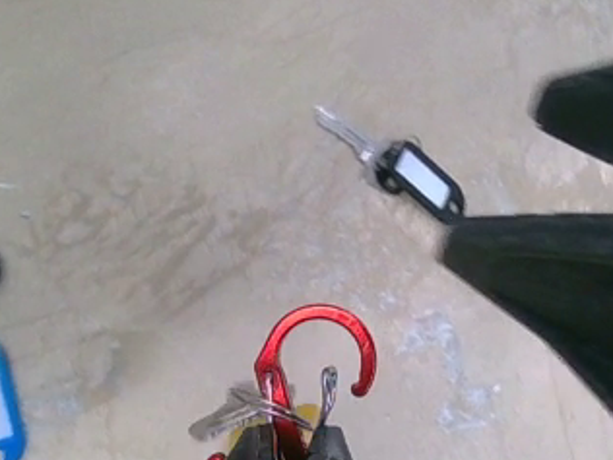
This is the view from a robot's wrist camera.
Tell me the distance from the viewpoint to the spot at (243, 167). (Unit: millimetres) 324 mm
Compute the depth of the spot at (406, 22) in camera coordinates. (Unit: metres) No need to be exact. 0.38 m
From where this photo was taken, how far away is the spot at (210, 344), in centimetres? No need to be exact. 30 cm
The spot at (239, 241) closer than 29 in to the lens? yes
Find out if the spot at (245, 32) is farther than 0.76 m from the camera no
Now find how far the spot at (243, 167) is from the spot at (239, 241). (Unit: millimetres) 32 mm
